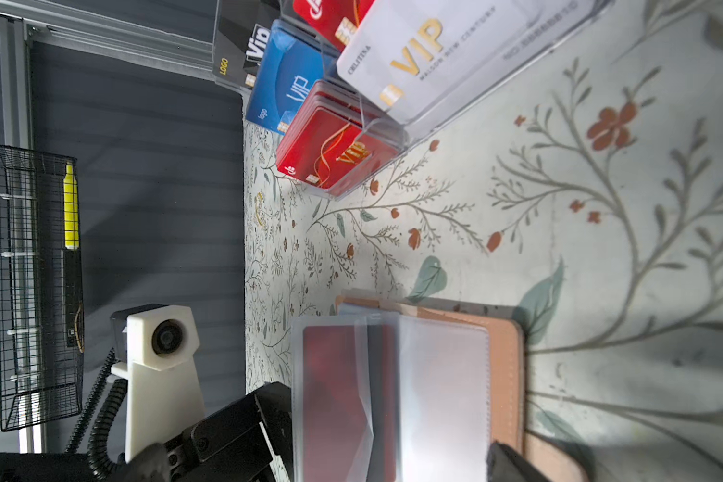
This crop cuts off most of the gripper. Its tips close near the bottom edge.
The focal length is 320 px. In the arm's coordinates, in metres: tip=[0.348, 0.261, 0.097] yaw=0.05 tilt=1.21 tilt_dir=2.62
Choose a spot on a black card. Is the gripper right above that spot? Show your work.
Black card: at (380, 396)
Where the gripper would land: (506, 420)
Offset right in the image ≈ -0.079 m
Offset up in the image ≈ -0.010 m (as if seen from straight overhead; perspective puts the point's pixel above the landing spot)
Image right, in the arm's axes = (cos(yaw), sin(yaw)) = (cos(0.05), sin(0.05)) = (0.999, 0.050)
Image up, in the arm's axes = (-sin(yaw), cos(yaw)) = (-0.050, 0.999)
Move = offset right * image right + offset up * image up = -0.079 * (0.999, 0.050) + (-0.010) * (-0.050, 0.999) = (-0.078, -0.014) m
Target = tip + move = (0.348, 0.261) + (-0.078, -0.014) = (0.270, 0.247) m
Length of the move = sqrt((-0.078)^2 + (-0.014)^2) = 0.079 m
Lined up (within 0.02 m)? 0.079 >= 0.02, so no
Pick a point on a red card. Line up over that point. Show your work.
Red card: at (330, 411)
Where the gripper would land: (506, 420)
Offset right in the image ≈ -0.086 m
Offset up in the image ≈ -0.016 m (as if seen from straight overhead; perspective puts the point's pixel above the landing spot)
Image right, in the arm's axes = (cos(yaw), sin(yaw)) = (cos(0.05), sin(0.05)) = (0.999, 0.050)
Image up, in the arm's axes = (-sin(yaw), cos(yaw)) = (-0.050, 0.999)
Move = offset right * image right + offset up * image up = -0.086 * (0.999, 0.050) + (-0.016) * (-0.050, 0.999) = (-0.085, -0.020) m
Target = tip + move = (0.348, 0.261) + (-0.085, -0.020) = (0.263, 0.241) m
Length of the move = sqrt((-0.085)^2 + (-0.020)^2) = 0.087 m
Already lined up (within 0.02 m)? 0.087 >= 0.02, so no
